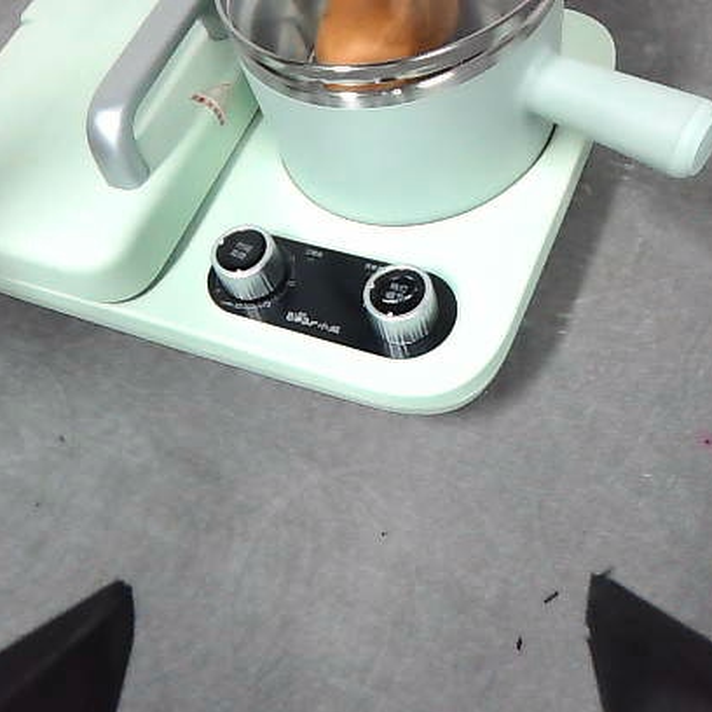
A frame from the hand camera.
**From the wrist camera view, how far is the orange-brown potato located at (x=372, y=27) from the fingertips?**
31.0 cm

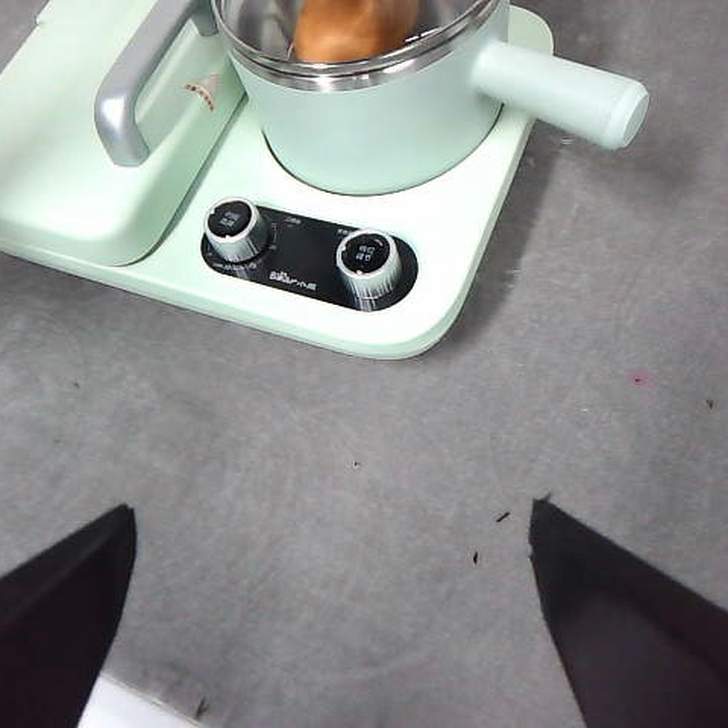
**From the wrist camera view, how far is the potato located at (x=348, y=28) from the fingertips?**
30.7 cm

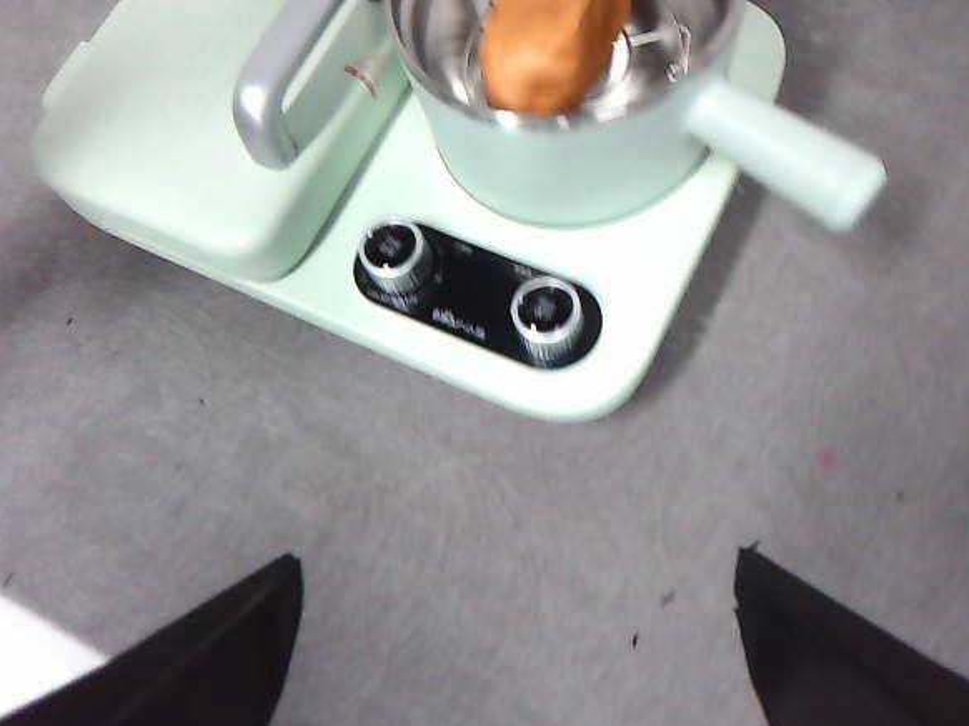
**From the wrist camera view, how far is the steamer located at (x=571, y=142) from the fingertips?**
23.7 cm

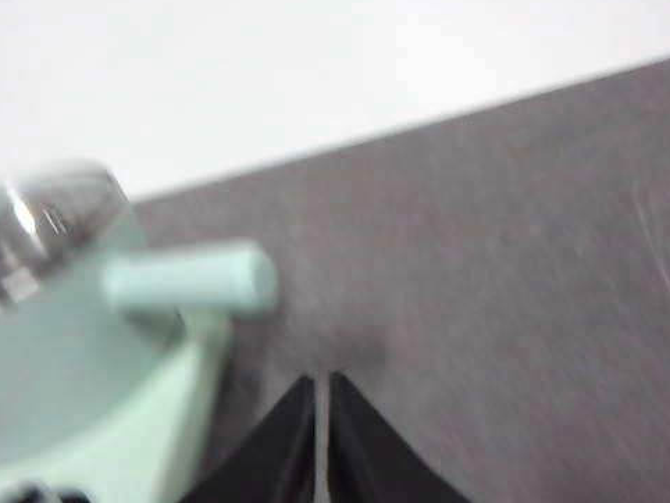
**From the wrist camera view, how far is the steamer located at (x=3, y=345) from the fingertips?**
21.9 cm

